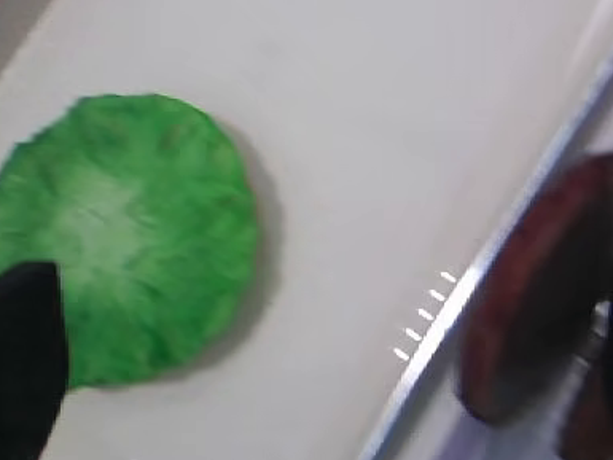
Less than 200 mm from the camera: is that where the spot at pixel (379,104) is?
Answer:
no
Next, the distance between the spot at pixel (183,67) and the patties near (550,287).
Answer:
Roughly 199 mm in a straight line.
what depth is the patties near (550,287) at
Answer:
It's 210 mm away.
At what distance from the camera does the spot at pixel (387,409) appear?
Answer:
280 mm, roughly.
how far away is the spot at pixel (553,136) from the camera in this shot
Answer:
291 mm, roughly.
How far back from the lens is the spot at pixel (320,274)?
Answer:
Roughly 311 mm from the viewpoint.
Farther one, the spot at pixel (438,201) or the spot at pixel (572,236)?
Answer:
It's the spot at pixel (438,201).
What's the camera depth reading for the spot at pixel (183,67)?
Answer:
Its depth is about 343 mm.
